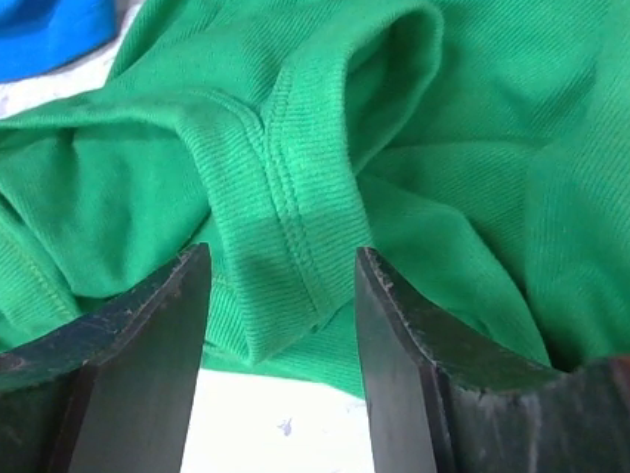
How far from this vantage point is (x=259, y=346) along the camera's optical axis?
0.18 metres

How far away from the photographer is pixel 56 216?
219 mm

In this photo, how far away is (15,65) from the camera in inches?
10.46

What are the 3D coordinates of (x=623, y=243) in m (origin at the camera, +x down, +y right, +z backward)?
(0.002, 0.084, -0.161)

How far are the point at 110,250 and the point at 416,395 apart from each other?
17.8 cm

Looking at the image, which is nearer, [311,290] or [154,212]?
[311,290]

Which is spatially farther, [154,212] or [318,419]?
[318,419]

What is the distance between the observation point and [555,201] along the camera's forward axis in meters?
0.18

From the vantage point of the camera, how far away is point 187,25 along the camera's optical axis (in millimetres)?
241

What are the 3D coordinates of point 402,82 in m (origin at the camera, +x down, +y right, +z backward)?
(-0.058, 0.033, -0.215)

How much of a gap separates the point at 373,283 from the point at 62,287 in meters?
0.15

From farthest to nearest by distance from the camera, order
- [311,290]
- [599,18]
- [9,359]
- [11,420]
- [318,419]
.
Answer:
[318,419]
[599,18]
[311,290]
[9,359]
[11,420]

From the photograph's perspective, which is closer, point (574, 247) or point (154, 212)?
point (574, 247)

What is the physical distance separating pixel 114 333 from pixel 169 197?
0.441 feet

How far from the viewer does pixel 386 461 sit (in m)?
0.10

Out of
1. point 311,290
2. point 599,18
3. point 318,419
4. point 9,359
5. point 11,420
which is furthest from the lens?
point 318,419

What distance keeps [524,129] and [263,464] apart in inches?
6.88

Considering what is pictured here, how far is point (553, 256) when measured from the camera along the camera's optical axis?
18.7 centimetres

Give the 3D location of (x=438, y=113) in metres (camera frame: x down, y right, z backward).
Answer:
(-0.049, 0.049, -0.228)

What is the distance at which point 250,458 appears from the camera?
255 mm

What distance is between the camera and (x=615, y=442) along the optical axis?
0.03 metres

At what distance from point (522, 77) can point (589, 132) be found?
0.182 feet

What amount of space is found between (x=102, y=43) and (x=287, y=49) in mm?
121
